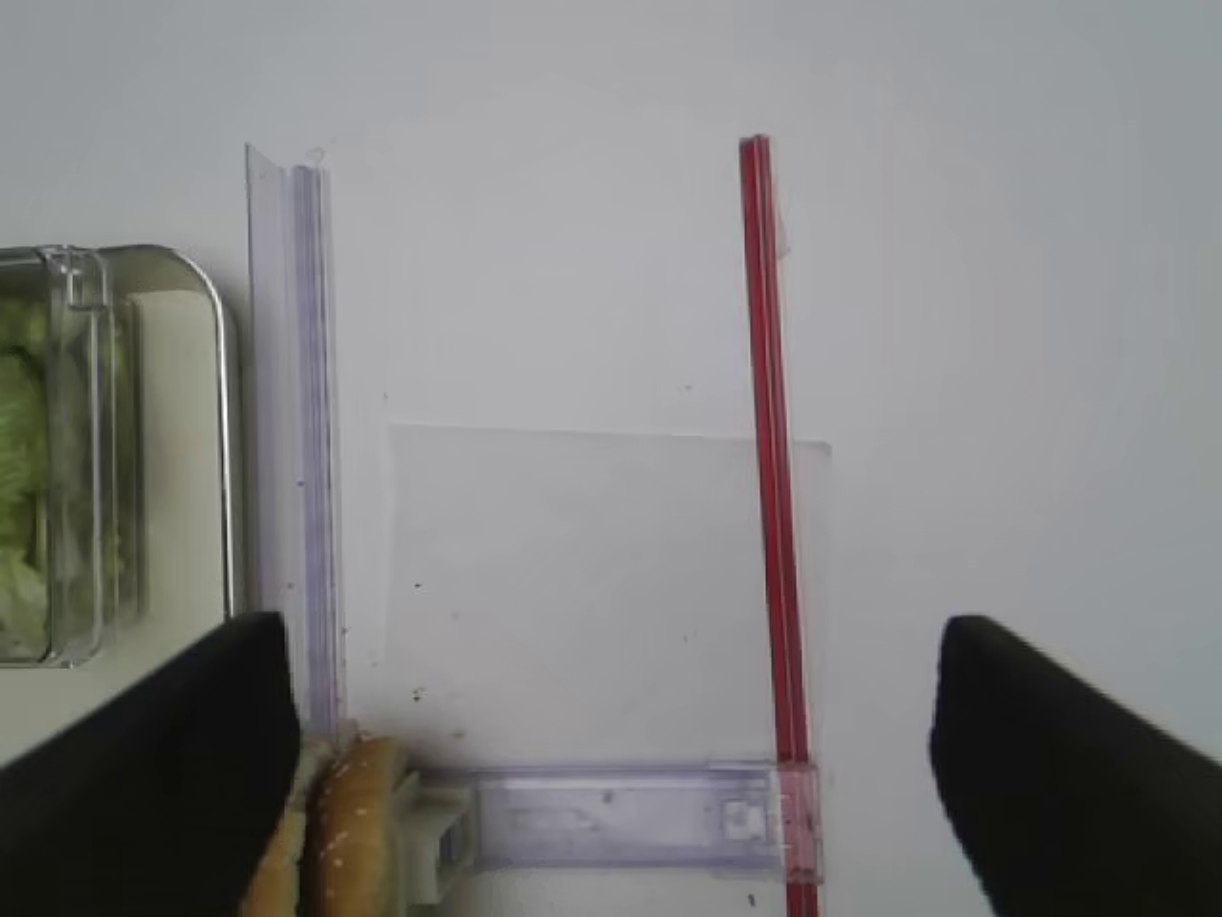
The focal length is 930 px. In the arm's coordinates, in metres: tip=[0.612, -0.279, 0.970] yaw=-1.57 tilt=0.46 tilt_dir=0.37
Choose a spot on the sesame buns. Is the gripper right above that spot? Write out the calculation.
Sesame buns: at (335, 841)
Going straight down, the gripper lands at: (714, 555)
Offset right in the picture: about -0.099 m
Offset up in the picture: about -0.073 m
Picture right, in the arm's axes = (cos(yaw), sin(yaw)) = (cos(-1.57), sin(-1.57)) = (0.001, -1.000)
Picture up, in the arm's axes = (-sin(yaw), cos(yaw)) = (1.000, 0.001)
Move = offset right * picture right + offset up * picture up = -0.099 * (0.001, -1.000) + (-0.073) * (1.000, 0.001) = (-0.073, 0.099) m
Goal = tip + move = (0.612, -0.279) + (-0.073, 0.099) = (0.539, -0.180) m
Distance to move = sqrt((-0.073)^2 + 0.099^2) = 0.123 m
Lined up (within 0.02 m)? 0.123 >= 0.02, so no
